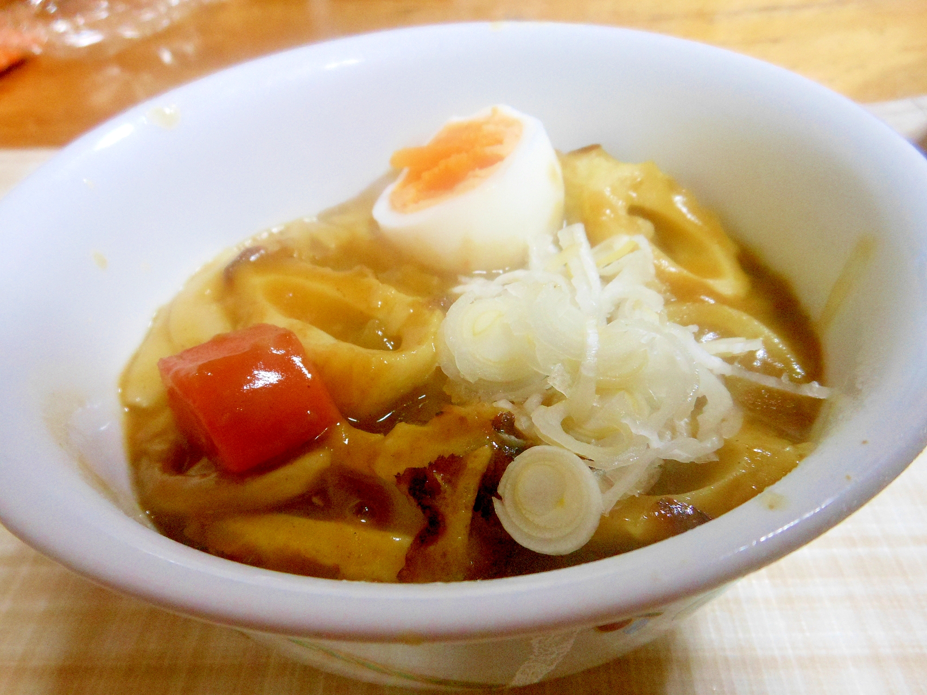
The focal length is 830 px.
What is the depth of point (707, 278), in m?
0.162
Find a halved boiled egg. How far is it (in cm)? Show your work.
Location: (473, 192)
Opposite edges: (386, 235), (555, 154)
Size in the image = √((555 − 386)² + (235 − 154)²) = 187 px
Actual size ≈ 3.8 cm
Depth = focal length × actual size ÷ size in the image = 830 × 3.8 ÷ 187 = 16.9 cm
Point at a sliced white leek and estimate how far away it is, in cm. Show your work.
Location: (549, 500)
Opposite edges: (522, 452), (576, 549)
Size in the image = √((576 − 522)² + (549 − 452)²) = 111 px
Actual size ≈ 1.6 cm
Depth = focal length × actual size ÷ size in the image = 830 × 1.6 ÷ 111 = 12.0 cm
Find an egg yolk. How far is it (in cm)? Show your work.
Location: (453, 160)
Opposite edges: (389, 198), (519, 120)
Size in the image = √((519 − 389)² + (198 − 120)²) = 152 px
Actual size ≈ 3.1 cm
Depth = focal length × actual size ÷ size in the image = 830 × 3.1 ÷ 152 = 16.9 cm
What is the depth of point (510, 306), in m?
0.140
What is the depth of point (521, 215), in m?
0.168
